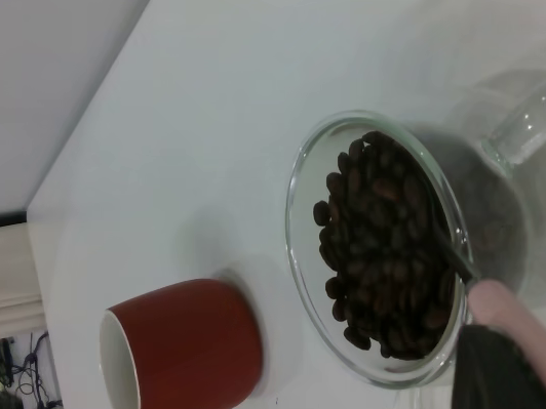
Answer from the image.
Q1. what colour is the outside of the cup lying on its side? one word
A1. red

Q2. The spot @ (525,333) is less than 20 cm from camera, true? (Y/N)
A2. Y

Q3. In this photo, does the beans @ (392,256) lie less than 11 cm from the point the shot was taken from? (Y/N)
A3. N

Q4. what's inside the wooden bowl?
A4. the bowl is clear glass, with dark beans in it

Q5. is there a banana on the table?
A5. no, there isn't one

